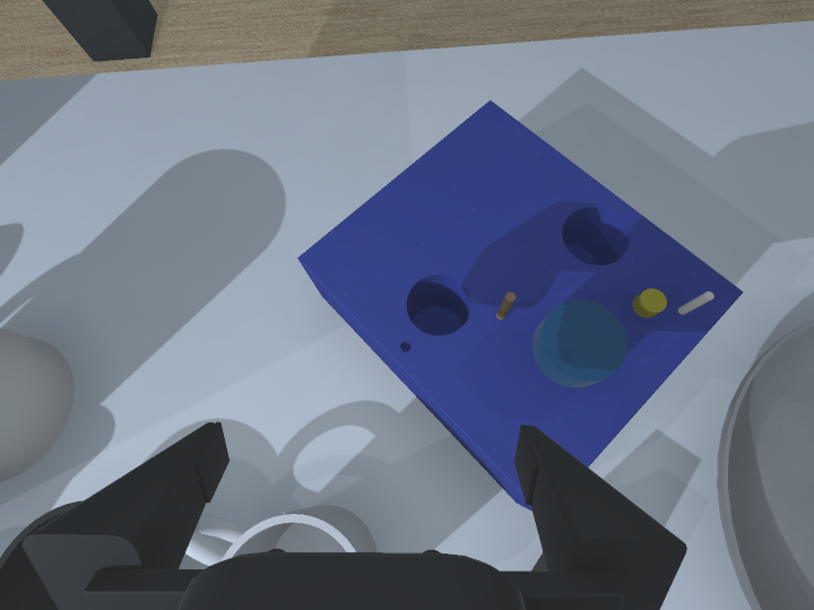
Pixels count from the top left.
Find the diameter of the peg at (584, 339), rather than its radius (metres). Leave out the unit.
0.04
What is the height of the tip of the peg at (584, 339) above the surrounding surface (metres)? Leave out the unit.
0.02
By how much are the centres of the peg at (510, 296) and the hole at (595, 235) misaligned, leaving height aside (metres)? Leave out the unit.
0.07
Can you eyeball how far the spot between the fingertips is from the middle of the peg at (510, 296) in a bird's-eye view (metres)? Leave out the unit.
0.09
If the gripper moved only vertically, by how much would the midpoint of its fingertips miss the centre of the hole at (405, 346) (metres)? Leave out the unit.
0.05
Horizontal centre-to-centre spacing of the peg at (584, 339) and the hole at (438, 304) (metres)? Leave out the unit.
0.07
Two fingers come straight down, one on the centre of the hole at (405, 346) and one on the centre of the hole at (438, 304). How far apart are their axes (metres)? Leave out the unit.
0.03
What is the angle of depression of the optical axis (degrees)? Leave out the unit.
71
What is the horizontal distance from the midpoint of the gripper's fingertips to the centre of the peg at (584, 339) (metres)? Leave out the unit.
0.11
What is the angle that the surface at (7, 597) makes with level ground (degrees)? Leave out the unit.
82
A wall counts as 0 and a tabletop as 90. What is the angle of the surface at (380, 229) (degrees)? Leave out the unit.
90
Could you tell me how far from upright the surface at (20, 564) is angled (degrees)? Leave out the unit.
9
